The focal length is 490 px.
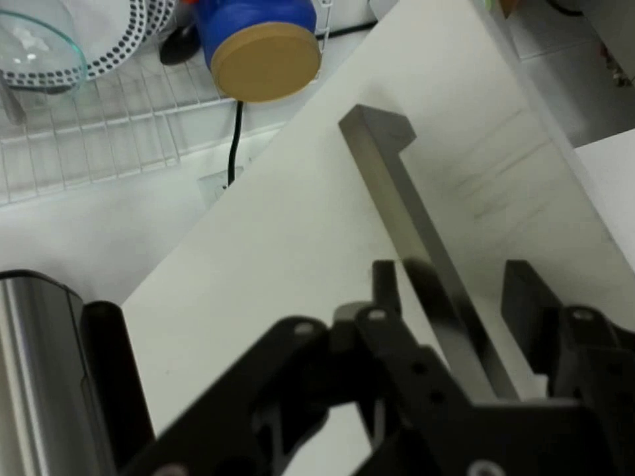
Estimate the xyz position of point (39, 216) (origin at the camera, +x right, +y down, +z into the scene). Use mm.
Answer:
(-414, -32, 772)

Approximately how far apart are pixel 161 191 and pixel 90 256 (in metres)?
0.14

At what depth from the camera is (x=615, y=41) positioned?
37.60 inches

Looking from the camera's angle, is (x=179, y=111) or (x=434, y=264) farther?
(x=179, y=111)

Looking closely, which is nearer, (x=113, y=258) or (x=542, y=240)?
(x=542, y=240)

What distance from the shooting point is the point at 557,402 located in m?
0.09

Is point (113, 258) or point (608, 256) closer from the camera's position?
point (608, 256)

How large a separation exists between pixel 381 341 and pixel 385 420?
0.02m

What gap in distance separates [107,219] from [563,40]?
3.154 feet

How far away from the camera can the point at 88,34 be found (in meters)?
0.63

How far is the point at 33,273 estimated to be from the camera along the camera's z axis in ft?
1.86

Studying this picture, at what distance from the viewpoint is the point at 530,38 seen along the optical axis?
0.99 m

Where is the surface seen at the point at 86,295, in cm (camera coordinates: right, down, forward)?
(-33.1, 8.4, 73.6)

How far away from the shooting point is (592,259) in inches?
5.96

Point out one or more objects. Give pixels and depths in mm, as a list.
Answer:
- steel dispenser (21,377): 517 mm

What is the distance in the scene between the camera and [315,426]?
120mm

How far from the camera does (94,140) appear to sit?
2.661 ft

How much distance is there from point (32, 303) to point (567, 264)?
0.56 metres
